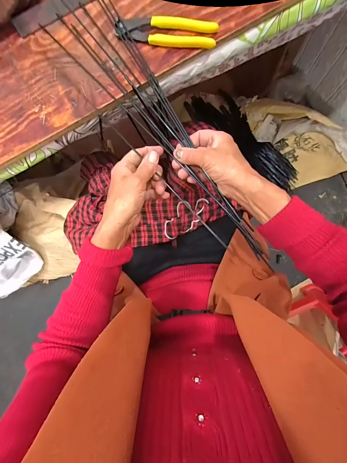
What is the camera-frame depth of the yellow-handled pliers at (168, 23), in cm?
34.6
